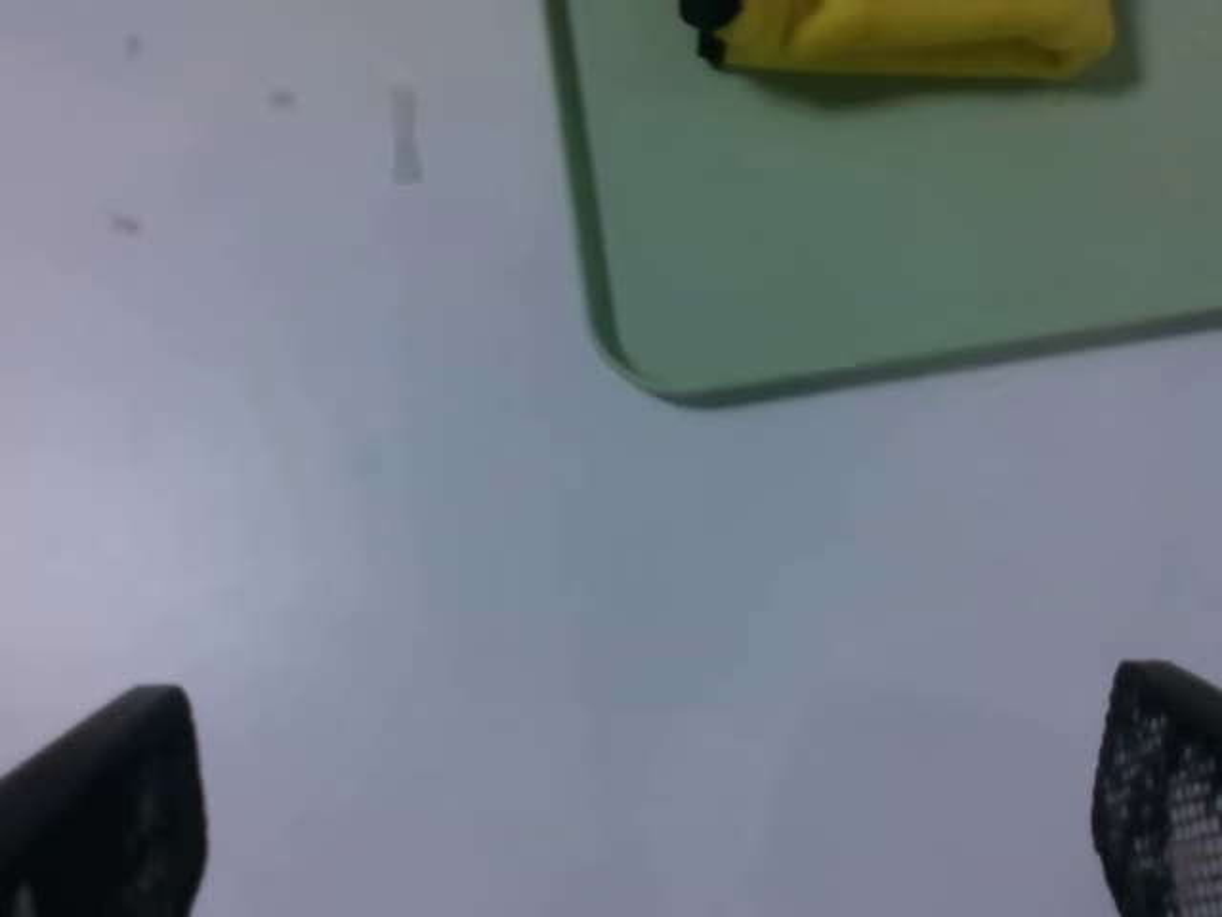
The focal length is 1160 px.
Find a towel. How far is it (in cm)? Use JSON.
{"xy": [1037, 39], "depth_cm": 39.7}
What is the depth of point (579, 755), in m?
0.38
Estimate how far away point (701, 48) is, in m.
0.43
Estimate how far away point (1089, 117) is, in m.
0.42
